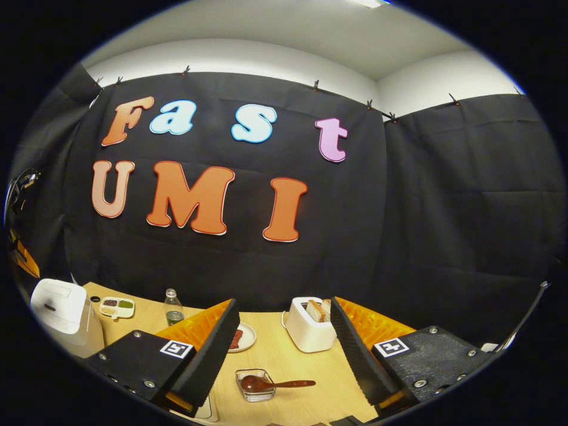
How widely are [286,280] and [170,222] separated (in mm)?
577

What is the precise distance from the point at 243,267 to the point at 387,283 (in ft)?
2.26

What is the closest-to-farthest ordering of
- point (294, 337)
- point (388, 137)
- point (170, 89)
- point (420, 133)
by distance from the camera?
point (294, 337)
point (170, 89)
point (420, 133)
point (388, 137)

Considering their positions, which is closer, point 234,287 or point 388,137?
point 234,287

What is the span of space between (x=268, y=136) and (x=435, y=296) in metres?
1.06

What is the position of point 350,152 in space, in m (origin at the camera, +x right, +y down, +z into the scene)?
(0.340, -0.354, 0.896)

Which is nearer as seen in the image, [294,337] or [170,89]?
[294,337]

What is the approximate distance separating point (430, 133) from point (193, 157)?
3.758 ft

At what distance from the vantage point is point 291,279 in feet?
2.69

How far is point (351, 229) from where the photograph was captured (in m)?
0.89

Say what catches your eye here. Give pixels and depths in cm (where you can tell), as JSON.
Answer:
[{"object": "toaster", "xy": [308, 329], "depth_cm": 44.1}, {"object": "small glass dish", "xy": [259, 395]}]

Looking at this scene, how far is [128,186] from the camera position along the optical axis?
24.21 inches

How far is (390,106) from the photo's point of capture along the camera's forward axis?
1108 mm

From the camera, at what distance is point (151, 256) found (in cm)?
65.9

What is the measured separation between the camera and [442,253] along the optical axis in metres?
0.56

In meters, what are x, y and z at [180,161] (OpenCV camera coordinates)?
(-0.424, -0.244, 0.679)

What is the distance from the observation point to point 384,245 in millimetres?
875

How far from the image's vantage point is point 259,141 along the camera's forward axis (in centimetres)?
76.7
